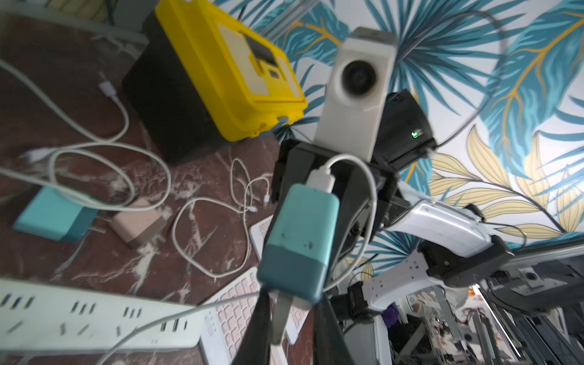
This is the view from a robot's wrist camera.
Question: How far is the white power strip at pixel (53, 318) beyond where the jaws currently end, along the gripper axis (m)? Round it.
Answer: approx. 0.04 metres

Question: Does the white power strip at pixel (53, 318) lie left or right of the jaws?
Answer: left

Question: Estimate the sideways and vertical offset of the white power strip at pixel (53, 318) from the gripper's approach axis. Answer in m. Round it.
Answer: left 0.20 metres and down 0.08 metres

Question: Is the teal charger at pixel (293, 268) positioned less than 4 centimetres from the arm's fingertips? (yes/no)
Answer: yes

